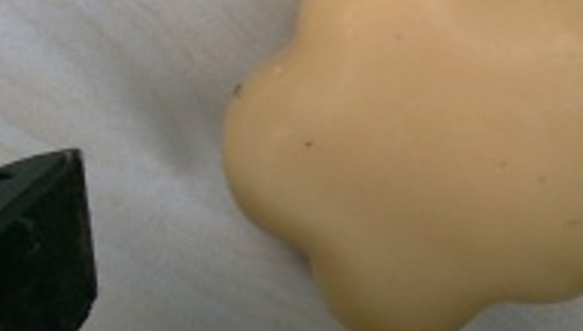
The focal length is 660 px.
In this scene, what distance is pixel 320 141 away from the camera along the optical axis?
0.093 metres

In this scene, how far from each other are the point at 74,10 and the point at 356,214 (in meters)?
0.069

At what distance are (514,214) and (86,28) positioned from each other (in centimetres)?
8.5

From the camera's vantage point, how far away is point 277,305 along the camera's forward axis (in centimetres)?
14.2

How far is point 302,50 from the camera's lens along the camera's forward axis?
0.314 feet

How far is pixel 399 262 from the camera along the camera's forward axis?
0.318ft

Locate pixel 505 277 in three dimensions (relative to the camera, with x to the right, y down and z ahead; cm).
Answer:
(3.2, 1.7, 9.6)

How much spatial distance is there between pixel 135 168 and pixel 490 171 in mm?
73

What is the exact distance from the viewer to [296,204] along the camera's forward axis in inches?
3.80

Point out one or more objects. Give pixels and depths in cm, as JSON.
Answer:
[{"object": "orange flower-shaped soap", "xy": [438, 132], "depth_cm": 9.2}]

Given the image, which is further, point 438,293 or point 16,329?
point 438,293

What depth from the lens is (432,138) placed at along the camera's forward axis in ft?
0.302

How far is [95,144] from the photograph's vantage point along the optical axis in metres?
0.134

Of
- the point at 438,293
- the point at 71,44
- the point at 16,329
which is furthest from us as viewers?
the point at 71,44

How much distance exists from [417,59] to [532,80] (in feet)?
0.055

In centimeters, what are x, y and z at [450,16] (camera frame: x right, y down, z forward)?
(2.3, -2.1, 9.1)

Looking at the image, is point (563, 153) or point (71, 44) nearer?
point (563, 153)

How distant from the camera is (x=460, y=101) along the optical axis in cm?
9.1
